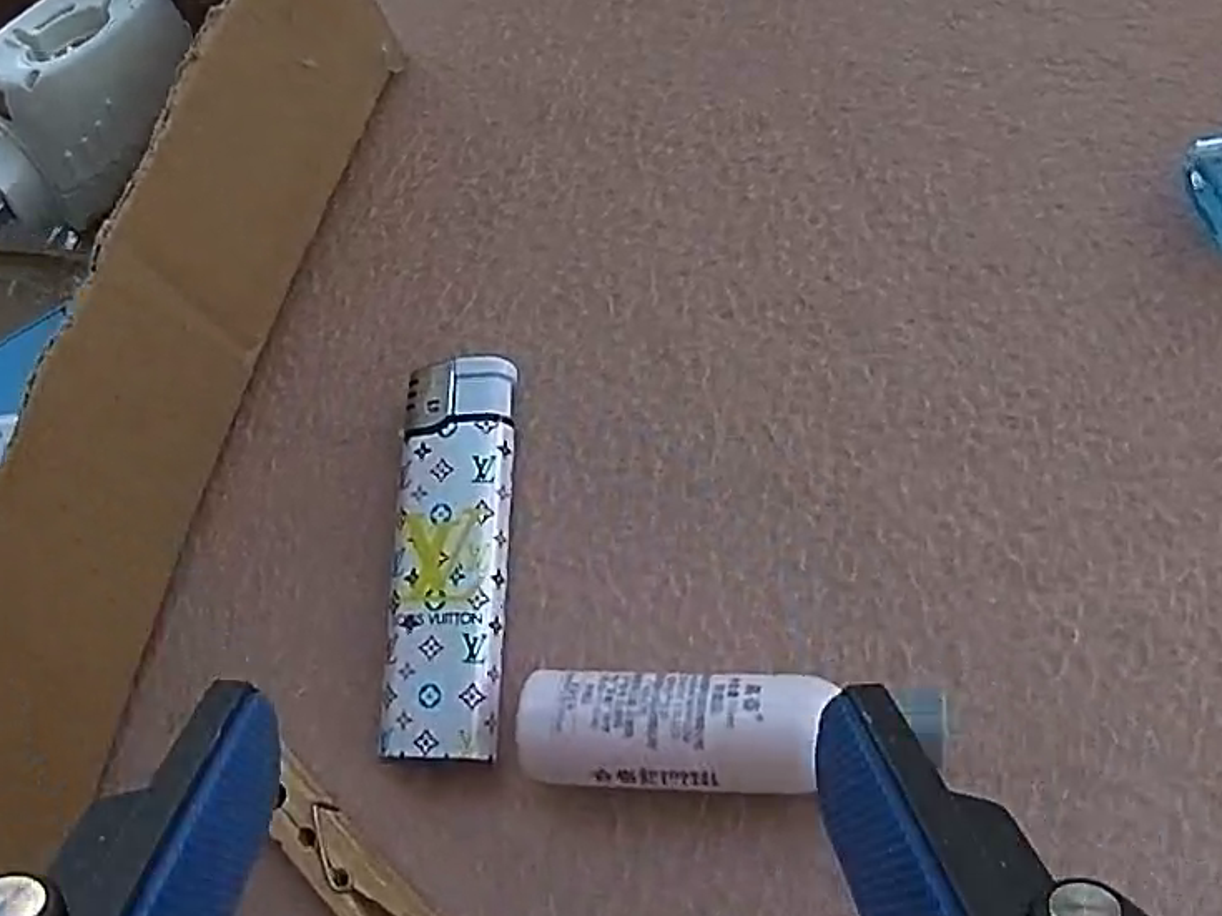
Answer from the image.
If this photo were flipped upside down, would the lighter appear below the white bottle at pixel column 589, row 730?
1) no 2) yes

2

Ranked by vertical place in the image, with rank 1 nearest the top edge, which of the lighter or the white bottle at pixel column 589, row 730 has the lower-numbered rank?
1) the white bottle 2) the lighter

2

